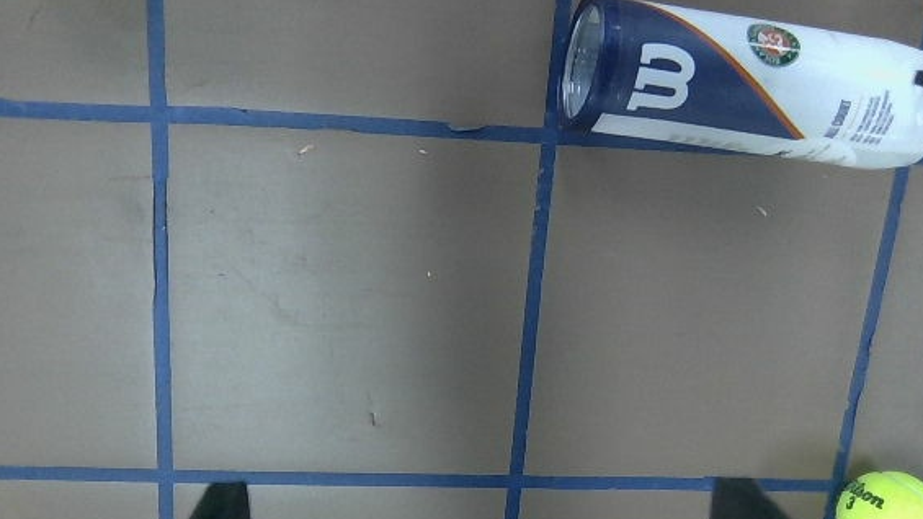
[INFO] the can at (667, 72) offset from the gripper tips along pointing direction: 27.5 centimetres
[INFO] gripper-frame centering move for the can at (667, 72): Right 11.0 centimetres and up 10.9 centimetres
